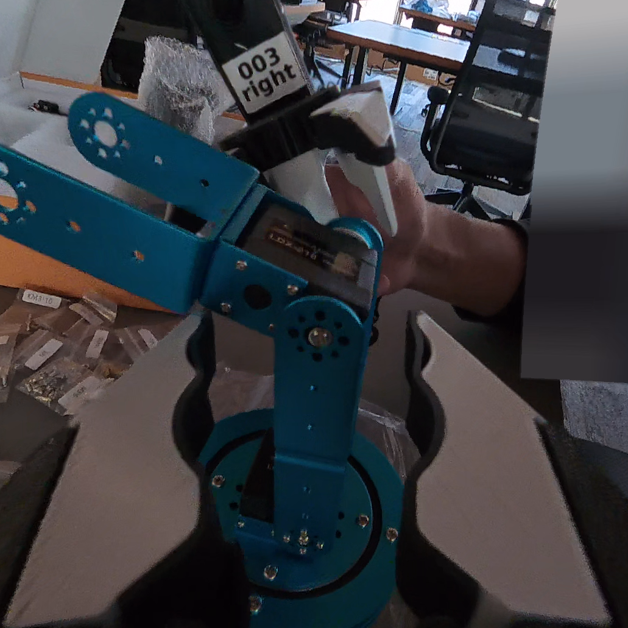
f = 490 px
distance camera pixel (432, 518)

I'd estimate 7.1 cm.

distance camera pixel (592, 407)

I'd estimate 163.6 cm.

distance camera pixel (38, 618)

I'd estimate 5.8 cm.

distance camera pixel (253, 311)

I'd estimate 13.9 cm.

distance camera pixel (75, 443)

I'd estimate 8.5 cm.

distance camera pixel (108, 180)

I'd estimate 50.0 cm.

